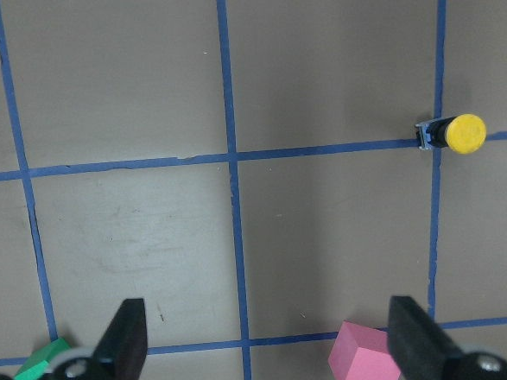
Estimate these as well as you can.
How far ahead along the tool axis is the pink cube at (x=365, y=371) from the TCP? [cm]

26.9

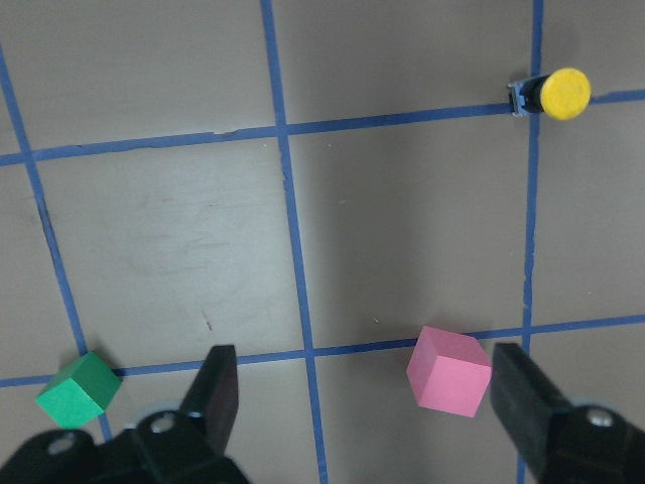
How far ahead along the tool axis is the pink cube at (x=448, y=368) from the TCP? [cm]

27.8

